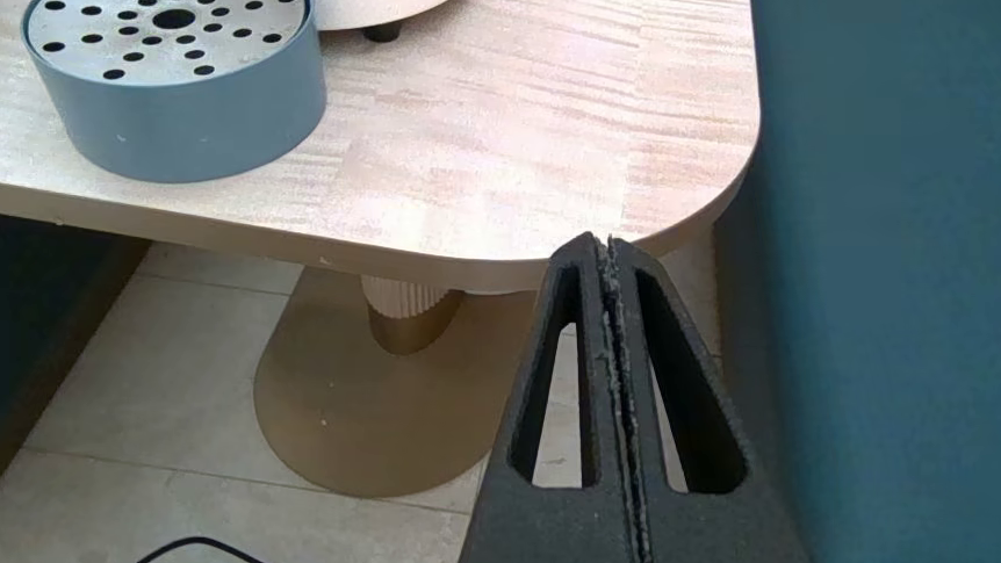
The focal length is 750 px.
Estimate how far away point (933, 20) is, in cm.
110.4
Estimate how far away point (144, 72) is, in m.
0.298
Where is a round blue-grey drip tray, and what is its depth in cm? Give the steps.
Position in the image: (177, 62)
Edge pixels: (45, 86), (319, 40)
Apparent span = √((319 − 45)² + (86 − 40)²) = 278 px
Physical span ≈ 11.2 cm
Distance = focal length × physical span / apparent span = 750 × 11.2 / 278 = 30.2 cm
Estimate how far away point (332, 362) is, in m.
1.149
